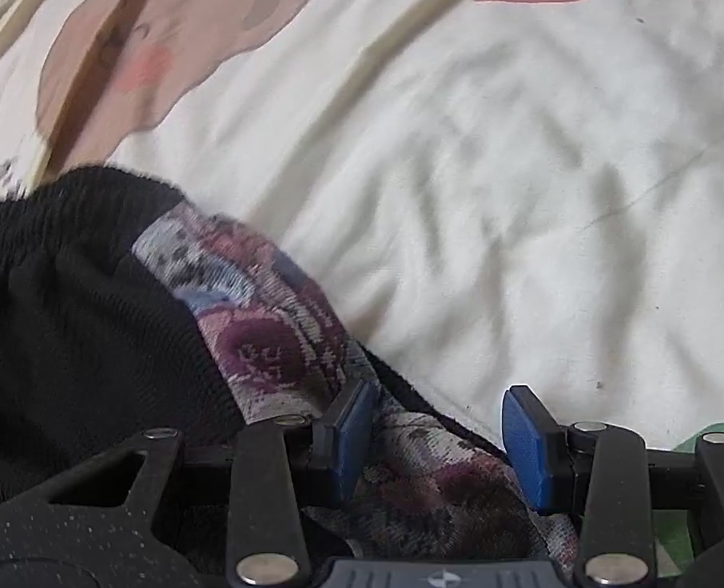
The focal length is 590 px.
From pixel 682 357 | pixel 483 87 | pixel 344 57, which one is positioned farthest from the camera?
pixel 344 57

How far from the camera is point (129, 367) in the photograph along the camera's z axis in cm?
16.7

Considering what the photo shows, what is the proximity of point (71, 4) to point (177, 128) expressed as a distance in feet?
0.725

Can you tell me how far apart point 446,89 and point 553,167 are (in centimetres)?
5.9

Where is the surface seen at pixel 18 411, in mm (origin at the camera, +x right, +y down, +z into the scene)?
(-122, 42, 182)

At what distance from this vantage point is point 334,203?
0.220 m

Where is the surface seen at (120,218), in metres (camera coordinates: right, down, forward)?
(-0.088, -0.026, 0.202)

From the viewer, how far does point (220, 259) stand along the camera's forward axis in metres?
0.172

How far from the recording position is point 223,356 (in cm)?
14.6

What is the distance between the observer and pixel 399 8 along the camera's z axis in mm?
260

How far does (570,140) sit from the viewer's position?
20.2cm

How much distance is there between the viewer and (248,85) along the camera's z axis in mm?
266

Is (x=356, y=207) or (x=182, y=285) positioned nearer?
(x=182, y=285)

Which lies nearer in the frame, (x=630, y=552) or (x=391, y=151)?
(x=630, y=552)

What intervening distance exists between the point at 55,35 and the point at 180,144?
8.14 inches

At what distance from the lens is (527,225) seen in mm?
193

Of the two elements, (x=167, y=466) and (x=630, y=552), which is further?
(x=167, y=466)

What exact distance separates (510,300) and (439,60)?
0.115 m

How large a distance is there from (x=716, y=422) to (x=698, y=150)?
0.099 metres

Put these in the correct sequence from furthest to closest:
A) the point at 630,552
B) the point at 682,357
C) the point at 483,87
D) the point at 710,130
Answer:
1. the point at 483,87
2. the point at 710,130
3. the point at 682,357
4. the point at 630,552

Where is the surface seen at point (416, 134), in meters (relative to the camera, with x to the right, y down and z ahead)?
(0.020, -0.061, 0.223)

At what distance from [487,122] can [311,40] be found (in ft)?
0.347

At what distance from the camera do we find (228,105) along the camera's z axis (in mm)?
264
